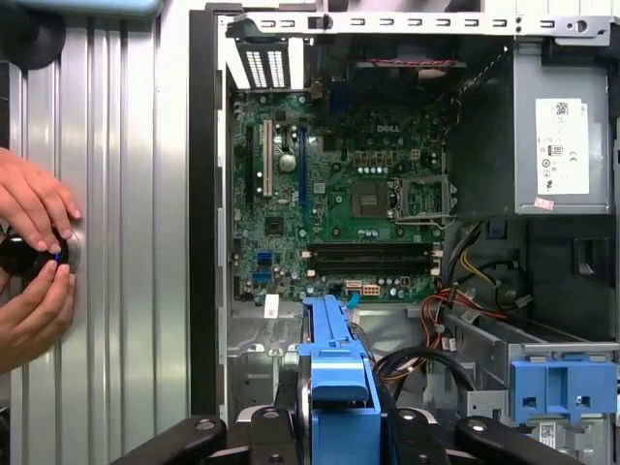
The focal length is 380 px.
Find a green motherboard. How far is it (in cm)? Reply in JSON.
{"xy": [341, 199], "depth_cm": 44.3}
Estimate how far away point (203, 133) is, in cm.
28.8
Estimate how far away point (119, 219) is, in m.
0.460
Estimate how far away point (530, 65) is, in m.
0.308
